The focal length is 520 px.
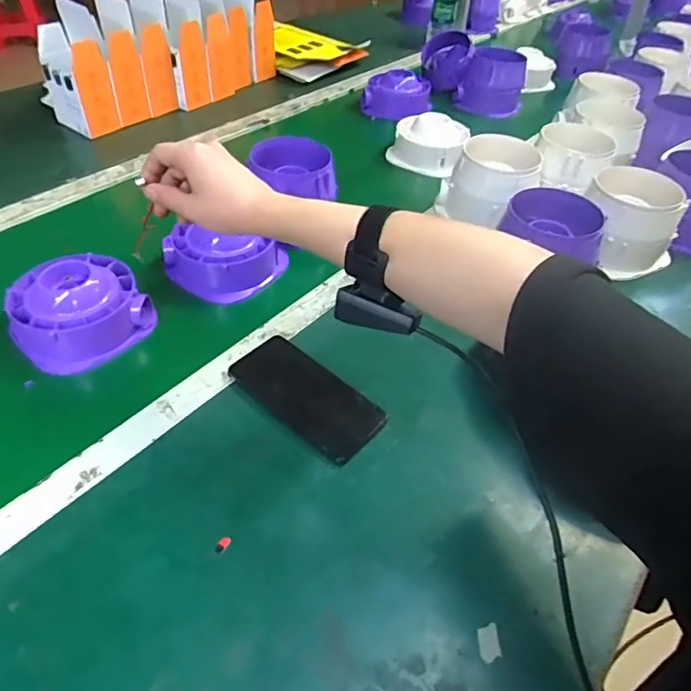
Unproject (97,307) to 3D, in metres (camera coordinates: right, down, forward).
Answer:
(-0.262, -0.040, 0.548)

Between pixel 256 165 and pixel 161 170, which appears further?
pixel 256 165

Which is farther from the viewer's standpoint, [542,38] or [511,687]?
[542,38]

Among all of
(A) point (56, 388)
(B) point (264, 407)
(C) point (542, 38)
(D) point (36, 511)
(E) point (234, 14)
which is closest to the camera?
(D) point (36, 511)

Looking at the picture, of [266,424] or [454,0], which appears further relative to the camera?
[454,0]

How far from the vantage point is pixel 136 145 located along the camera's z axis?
0.938 meters

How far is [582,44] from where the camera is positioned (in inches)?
48.32

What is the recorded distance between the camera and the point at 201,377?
53.7 centimetres

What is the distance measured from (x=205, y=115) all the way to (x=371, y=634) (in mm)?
960

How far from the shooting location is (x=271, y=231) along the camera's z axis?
0.422 meters

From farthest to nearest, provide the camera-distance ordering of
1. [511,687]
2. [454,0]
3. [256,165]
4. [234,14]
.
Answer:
[454,0], [234,14], [256,165], [511,687]

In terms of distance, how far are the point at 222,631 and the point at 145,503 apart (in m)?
0.124

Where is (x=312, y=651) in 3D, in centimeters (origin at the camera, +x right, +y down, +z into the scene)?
(-2.4, 21.7, 36.8)

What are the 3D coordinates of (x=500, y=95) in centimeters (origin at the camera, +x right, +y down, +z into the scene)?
(30.5, -49.3, 101.9)

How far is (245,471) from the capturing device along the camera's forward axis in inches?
17.91

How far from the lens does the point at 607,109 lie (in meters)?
0.854

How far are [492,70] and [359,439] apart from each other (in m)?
0.875

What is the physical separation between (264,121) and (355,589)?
0.843 meters

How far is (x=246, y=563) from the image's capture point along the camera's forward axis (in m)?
0.406

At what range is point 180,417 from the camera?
497mm

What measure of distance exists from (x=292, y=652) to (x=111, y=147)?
85.1cm

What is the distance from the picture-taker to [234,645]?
37.0cm

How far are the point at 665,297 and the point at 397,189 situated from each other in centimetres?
47.8
